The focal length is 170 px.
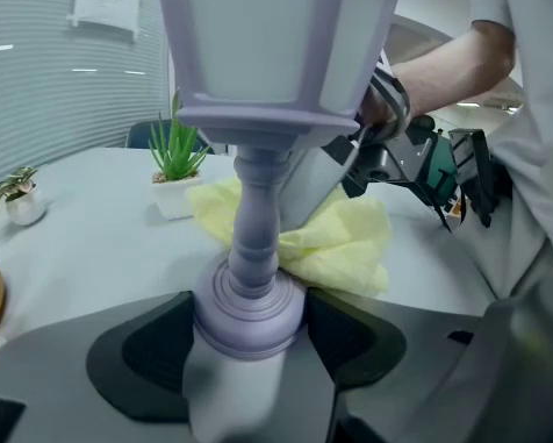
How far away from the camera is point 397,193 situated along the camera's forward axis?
13.19 inches

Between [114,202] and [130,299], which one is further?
[114,202]

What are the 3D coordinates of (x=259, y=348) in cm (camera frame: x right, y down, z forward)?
(-0.7, 6.4, 7.8)

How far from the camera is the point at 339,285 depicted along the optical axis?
11.1cm

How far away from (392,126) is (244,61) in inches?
5.40

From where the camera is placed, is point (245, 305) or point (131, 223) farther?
point (131, 223)

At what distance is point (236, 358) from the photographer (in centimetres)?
7.9

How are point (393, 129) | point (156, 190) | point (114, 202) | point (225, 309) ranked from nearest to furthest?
1. point (225, 309)
2. point (393, 129)
3. point (156, 190)
4. point (114, 202)

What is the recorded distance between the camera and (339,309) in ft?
0.232

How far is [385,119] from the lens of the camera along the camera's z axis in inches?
4.52

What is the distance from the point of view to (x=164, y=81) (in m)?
0.654

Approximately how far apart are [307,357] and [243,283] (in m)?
0.058

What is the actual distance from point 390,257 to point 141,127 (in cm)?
89.8

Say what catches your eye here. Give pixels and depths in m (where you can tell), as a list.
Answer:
- cloth (328,236)
- lilac lantern-shaped lamp (258,126): 0.036 m

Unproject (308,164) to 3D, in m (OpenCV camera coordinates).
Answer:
(0.019, -0.032, 0.096)

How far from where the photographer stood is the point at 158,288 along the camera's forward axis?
10.7 centimetres

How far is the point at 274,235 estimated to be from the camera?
69 mm

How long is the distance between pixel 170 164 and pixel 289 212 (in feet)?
0.415
